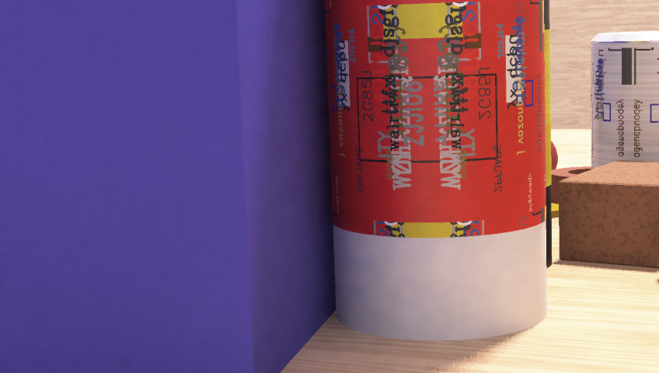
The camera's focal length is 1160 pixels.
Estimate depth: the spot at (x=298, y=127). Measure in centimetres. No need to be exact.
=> 44
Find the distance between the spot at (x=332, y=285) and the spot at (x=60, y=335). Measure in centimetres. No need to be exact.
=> 14
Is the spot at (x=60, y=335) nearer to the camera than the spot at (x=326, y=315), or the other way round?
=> spot at (x=60, y=335)
